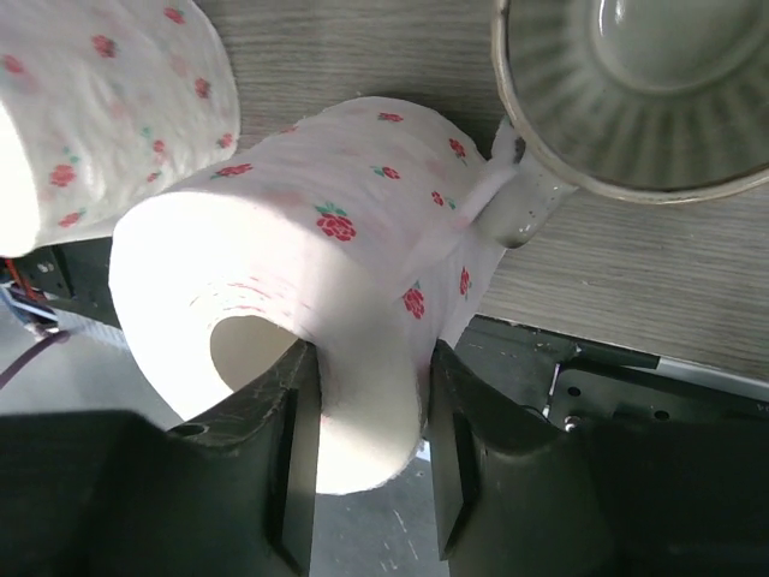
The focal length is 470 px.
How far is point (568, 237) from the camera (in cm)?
21.1
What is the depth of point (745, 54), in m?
0.151
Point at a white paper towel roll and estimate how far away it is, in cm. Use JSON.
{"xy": [329, 237], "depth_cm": 11.1}
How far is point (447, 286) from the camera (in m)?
0.138
